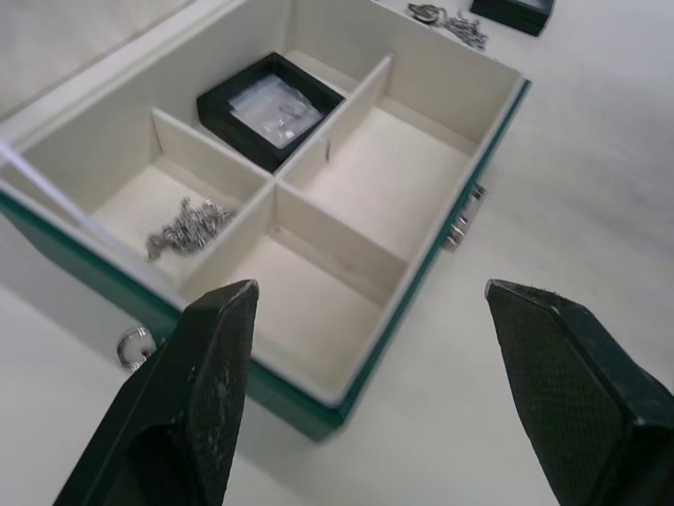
Q: When you look at this photo, can you tell me which of the two, the spot at pixel (54, 135) or the spot at pixel (493, 233), is positioned farther away from the camera that took it?
A. the spot at pixel (54, 135) B. the spot at pixel (493, 233)
A: B.
Q: From where the camera stands, is the spot at pixel (88, 83) or the spot at pixel (583, 326) closer?
A. the spot at pixel (583, 326) B. the spot at pixel (88, 83)
A: A.
Q: Along the viewing direction, how far away is the spot at pixel (137, 352)?
A. 56 millimeters B. 84 millimeters C. 127 millimeters D. 191 millimeters
A: D.
Q: From this vantage point, how far off is the spot at pixel (573, 119)?
A. 168 millimeters B. 322 millimeters
A: B.
